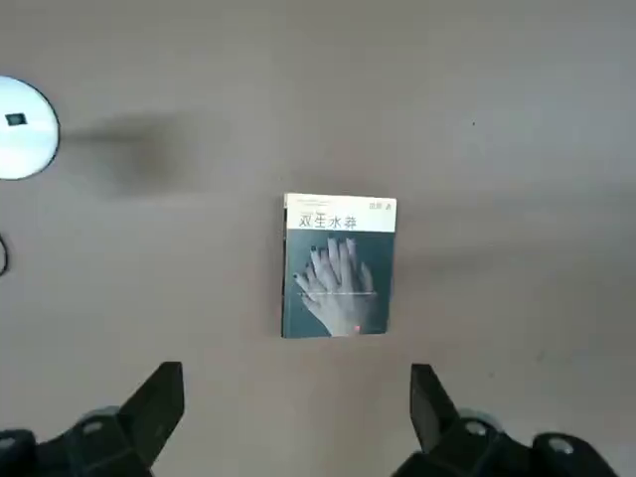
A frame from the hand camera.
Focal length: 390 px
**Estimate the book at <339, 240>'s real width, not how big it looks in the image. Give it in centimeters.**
About 16.3 cm

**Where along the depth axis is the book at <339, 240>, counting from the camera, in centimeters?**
About 56.7 cm

